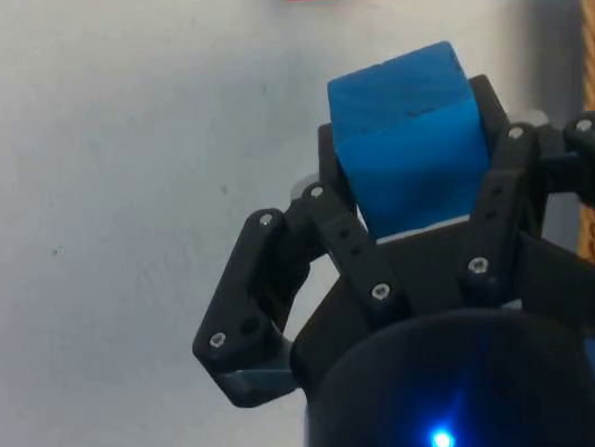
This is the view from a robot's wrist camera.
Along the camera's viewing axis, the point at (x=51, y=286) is 44.9 cm out.
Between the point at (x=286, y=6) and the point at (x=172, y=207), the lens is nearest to the point at (x=286, y=6).
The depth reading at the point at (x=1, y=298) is 45.2 cm.
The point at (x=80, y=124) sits 38.6 cm from the camera.
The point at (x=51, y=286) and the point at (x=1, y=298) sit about 3.4 cm from each other.
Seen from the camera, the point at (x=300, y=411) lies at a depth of 53.4 cm.
